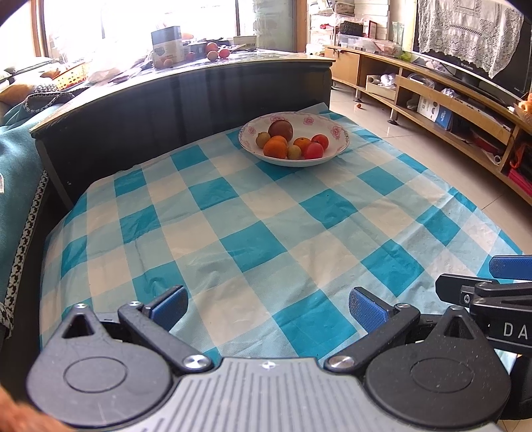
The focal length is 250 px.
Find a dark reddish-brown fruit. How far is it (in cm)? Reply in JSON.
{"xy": [281, 129], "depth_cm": 38.2}
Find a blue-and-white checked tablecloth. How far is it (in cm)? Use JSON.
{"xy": [252, 246], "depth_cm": 27.0}
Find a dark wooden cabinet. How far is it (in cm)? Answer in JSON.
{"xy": [166, 109], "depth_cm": 38.1}
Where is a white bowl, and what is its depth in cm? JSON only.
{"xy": [336, 133], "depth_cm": 39.9}
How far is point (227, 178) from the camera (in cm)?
35.8
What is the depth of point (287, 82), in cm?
44.1
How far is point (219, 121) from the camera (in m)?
0.44
